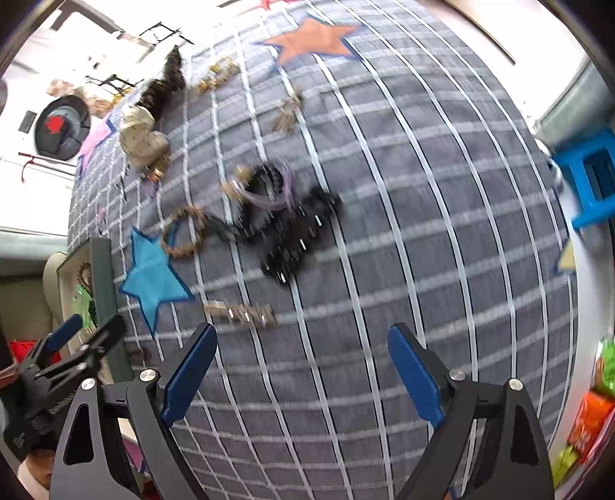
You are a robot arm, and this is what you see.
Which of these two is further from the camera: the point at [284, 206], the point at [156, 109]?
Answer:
the point at [156, 109]
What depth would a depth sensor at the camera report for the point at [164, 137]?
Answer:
8.9 inches
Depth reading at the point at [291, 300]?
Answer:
7.2 inches
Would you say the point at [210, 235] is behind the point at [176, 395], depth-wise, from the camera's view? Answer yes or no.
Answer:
yes
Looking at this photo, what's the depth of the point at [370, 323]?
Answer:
6.5 inches
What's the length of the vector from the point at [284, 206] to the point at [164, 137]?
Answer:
7.6 inches
